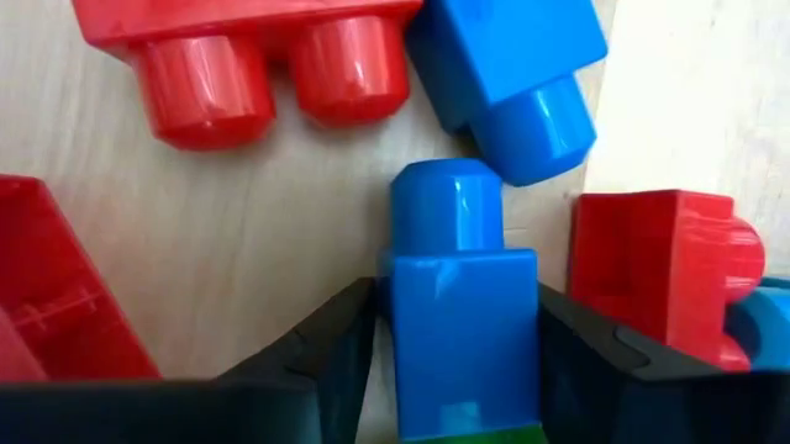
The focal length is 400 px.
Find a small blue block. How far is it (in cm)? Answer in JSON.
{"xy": [462, 283], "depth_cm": 8.0}
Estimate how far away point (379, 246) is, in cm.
10.9
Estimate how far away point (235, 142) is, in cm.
8.6
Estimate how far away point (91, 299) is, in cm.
9.1
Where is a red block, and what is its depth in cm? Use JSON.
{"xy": [668, 257], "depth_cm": 9.0}
